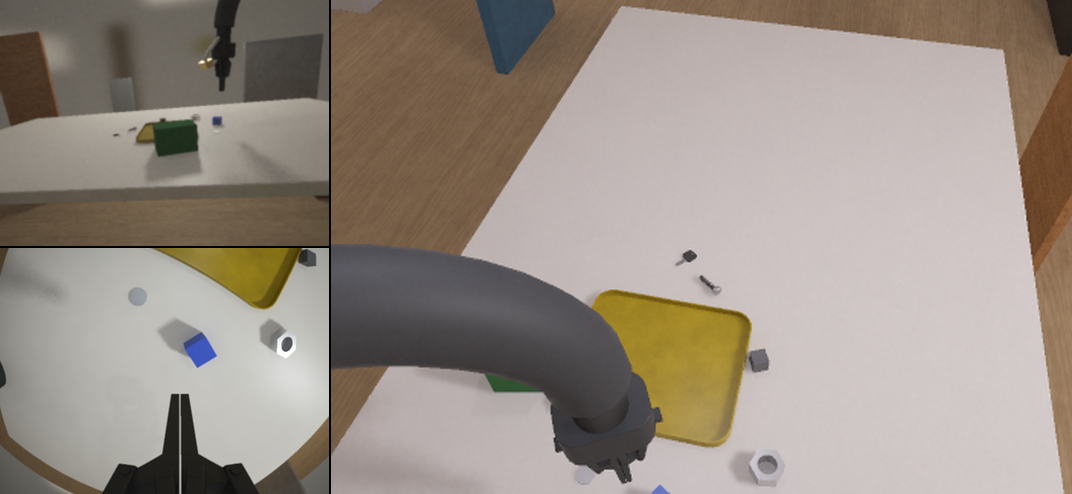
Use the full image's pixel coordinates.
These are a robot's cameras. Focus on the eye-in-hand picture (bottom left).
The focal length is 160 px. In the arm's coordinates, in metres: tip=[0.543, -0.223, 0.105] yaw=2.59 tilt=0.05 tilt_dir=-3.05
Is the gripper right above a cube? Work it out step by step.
Cube: at (199, 349)
Where the gripper would land: (175, 345)
Error right in the image ≈ 0.028 m
Error up in the image ≈ 0.003 m
Image right, in the arm's axes = (cos(yaw), sin(yaw)) = (cos(2.59), sin(2.59)) = (-0.852, 0.524)
Image up, in the arm's axes = (-sin(yaw), cos(yaw)) = (-0.524, -0.852)
Move = error right × image right + error up × image up = 0.028 × (-0.852, 0.524) + 0.003 × (-0.524, -0.852) = (-0.025, 0.012) m
Goal = tip + move = (0.543, -0.223) + (-0.025, 0.012) = (0.518, -0.211) m
Length of the move = √((-0.025)² + 0.012²) = 0.028 m
Lined up (within 0.02 m)? 0.028 ≥ 0.02, so no
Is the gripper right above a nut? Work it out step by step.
Nut: at (288, 343)
Where the gripper would land: (175, 345)
Error right in the image ≈ 0.180 m
Error up in the image ≈ 0.007 m
Image right, in the arm's axes = (cos(yaw), sin(yaw)) = (cos(2.59), sin(2.59)) = (-0.852, 0.524)
Image up, in the arm's axes = (-sin(yaw), cos(yaw)) = (-0.524, -0.852)
Move = error right × image right + error up × image up = 0.180 × (-0.852, 0.524) + 0.007 × (-0.524, -0.852) = (-0.157, 0.088) m
Goal = tip + move = (0.543, -0.223) + (-0.157, 0.088) = (0.386, -0.135) m
Length of the move = √((-0.157)² + 0.088²) = 0.180 m
Lined up (within 0.02 m)? 0.180 ≥ 0.02, so no
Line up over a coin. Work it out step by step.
Coin: at (138, 297)
Where the gripper would land: (175, 345)
Error right in the image ≈ -0.048 m
Error up in the image ≈ 0.069 m
Image right, in the arm's axes = (cos(yaw), sin(yaw)) = (cos(2.59), sin(2.59)) = (-0.852, 0.524)
Image up, in the arm's axes = (-sin(yaw), cos(yaw)) = (-0.524, -0.852)
Move = error right × image right + error up × image up = -0.048 × (-0.852, 0.524) + 0.069 × (-0.524, -0.852) = (0.005, -0.084) m
Goal = tip + move = (0.543, -0.223) + (0.005, -0.084) = (0.548, -0.307) m
Length of the move = √(0.005² + (-0.084)²) = 0.084 m
Lined up already (within 0.02 m)? 0.084 ≥ 0.02, so no
